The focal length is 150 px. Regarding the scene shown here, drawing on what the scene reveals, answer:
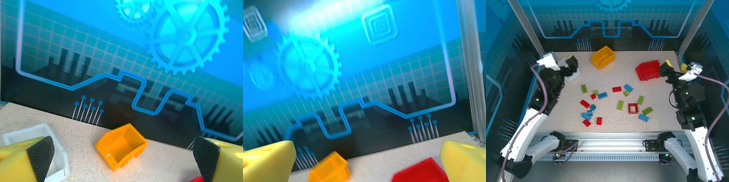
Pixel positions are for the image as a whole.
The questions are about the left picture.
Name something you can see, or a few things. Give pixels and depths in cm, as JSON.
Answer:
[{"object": "white bin", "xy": [58, 159], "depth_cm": 45.5}]

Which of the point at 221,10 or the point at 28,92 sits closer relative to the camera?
the point at 221,10

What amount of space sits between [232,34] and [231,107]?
1.109ft

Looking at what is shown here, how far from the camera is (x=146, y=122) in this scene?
2.277 feet

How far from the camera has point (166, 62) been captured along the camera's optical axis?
1.827 ft

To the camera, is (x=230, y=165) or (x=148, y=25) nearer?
(x=230, y=165)

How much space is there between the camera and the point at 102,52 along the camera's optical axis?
534 mm

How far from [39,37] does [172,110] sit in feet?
1.982

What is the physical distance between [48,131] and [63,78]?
20.4 centimetres

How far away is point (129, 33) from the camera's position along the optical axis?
50.4 centimetres

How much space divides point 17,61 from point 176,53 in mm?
586

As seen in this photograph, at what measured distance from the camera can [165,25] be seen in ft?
1.616

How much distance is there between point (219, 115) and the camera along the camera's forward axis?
0.691 metres

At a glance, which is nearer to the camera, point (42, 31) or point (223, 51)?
point (42, 31)

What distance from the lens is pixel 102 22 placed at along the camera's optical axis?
1.593ft

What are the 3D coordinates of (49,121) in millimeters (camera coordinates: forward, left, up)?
(582, 284, -120)

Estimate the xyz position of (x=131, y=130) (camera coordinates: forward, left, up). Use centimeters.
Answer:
(63.7, -4.2, -17.0)

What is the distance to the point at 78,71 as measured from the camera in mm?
565
